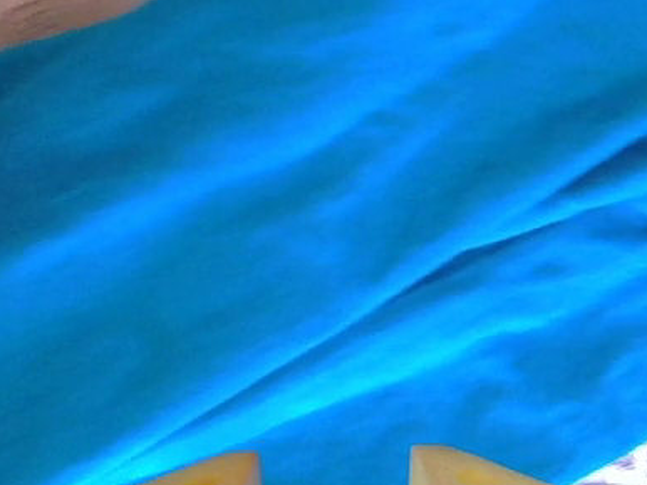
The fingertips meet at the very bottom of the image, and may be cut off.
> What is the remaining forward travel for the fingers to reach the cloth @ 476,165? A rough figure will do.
9 centimetres
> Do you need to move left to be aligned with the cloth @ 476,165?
Nope
